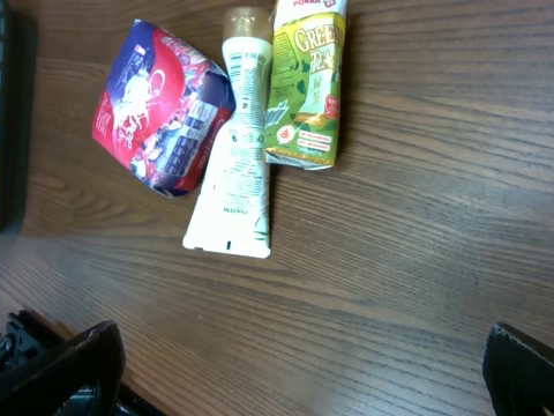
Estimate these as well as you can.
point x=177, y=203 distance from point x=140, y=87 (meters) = 0.124
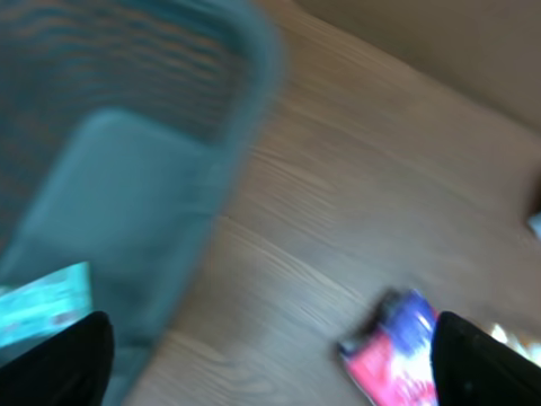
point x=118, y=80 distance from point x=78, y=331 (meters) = 0.446
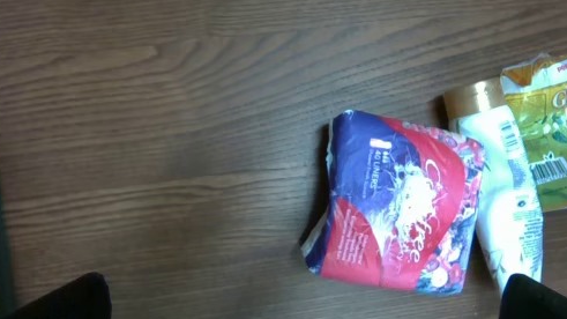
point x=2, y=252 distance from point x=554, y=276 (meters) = 0.493
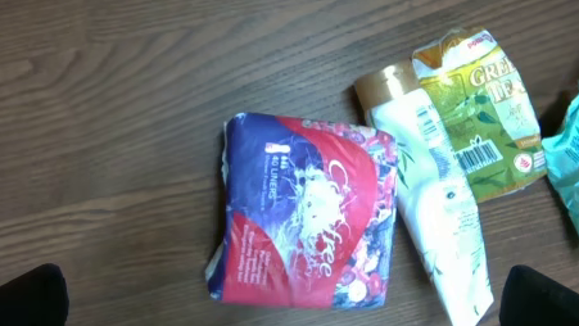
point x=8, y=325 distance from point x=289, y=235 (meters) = 0.218
